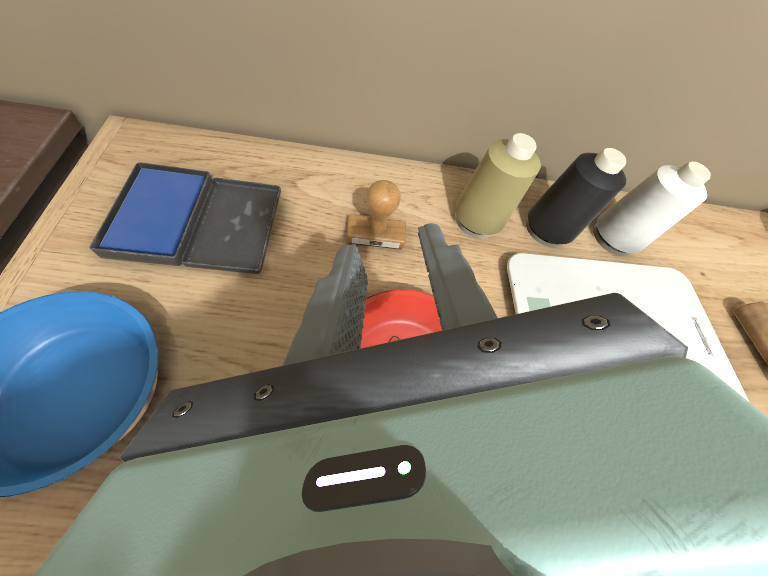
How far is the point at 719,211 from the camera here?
472 mm

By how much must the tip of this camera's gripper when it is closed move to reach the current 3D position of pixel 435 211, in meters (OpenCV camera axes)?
(0.057, -0.072, 0.206)

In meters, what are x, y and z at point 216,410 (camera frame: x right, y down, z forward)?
(-0.037, 0.027, 0.073)

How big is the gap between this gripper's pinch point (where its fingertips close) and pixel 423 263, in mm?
173

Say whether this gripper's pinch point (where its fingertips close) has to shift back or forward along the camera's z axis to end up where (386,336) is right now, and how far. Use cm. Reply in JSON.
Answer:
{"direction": "forward", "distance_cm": 12.0}

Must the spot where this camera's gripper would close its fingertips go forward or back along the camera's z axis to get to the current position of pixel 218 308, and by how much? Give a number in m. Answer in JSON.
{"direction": "forward", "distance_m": 0.112}

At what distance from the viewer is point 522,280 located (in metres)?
0.34

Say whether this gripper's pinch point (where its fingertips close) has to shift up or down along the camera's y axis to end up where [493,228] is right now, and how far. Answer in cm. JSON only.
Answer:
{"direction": "up", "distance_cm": 4.6}

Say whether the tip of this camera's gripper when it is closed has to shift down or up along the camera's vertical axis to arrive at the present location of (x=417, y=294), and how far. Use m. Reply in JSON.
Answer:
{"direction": "down", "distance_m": 0.024}

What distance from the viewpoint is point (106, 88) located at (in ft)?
1.18

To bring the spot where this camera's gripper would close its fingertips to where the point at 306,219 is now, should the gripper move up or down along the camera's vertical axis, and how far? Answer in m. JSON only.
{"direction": "up", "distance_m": 0.056}

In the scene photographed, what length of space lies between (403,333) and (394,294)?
0.139ft

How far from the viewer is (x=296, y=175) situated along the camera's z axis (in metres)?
0.39

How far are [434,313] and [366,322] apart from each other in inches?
2.45

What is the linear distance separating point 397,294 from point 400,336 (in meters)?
0.04

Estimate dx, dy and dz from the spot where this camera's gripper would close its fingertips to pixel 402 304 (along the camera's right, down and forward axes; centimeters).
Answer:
(1.2, 3.4, 11.4)

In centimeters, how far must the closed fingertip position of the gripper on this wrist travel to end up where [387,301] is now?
11.2

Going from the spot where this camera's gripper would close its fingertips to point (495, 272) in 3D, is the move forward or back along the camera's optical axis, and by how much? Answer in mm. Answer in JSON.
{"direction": "forward", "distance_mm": 177}

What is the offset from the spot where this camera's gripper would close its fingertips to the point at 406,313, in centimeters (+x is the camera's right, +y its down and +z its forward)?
(1.7, 4.2, 12.3)

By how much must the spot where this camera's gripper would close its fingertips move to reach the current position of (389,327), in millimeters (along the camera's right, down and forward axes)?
(1, 56, 125)
